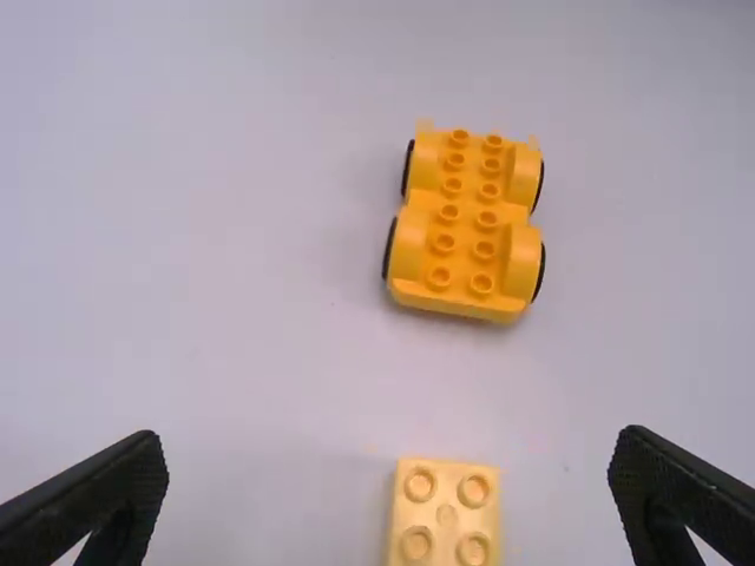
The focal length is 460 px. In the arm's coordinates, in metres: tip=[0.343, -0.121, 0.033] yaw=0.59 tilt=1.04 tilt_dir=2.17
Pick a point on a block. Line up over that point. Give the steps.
Block: pixel (446, 513)
Where the gripper would land: (394, 497)
Error right in the picture ≈ 0.015 m
Error up in the picture ≈ -0.004 m
Picture right, in the arm's axes = (cos(yaw), sin(yaw)) = (cos(0.59), sin(0.59)) = (0.831, 0.556)
Picture up, in the arm's axes = (-sin(yaw), cos(yaw)) = (-0.556, 0.831)
Move = error right × picture right + error up × picture up = 0.015 × (0.831, 0.556) + (-0.004) × (-0.556, 0.831) = (0.015, 0.005) m
Goal = tip + move = (0.343, -0.121) + (0.015, 0.005) = (0.358, -0.116) m
Distance to move = √(0.015² + 0.005²) = 0.016 m
Already lined up (within 0.02 m)? 0.016 < 0.02, so yes
